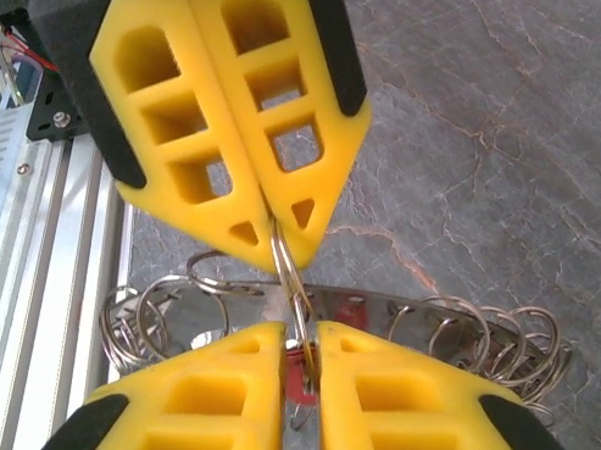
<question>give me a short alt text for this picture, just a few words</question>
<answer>two yellow grippers holding metal rings</answer>
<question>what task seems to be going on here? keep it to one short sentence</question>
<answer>two yellow grippers seem to be handling or passing a metal ring between them.</answer>
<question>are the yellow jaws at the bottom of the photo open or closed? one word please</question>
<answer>closed</answer>
<question>Relative to my fingertips, how far to the side is the spot at x=29, y=244? Reply in plain English.</question>
<answer>Probably 194 millimeters to the left.</answer>
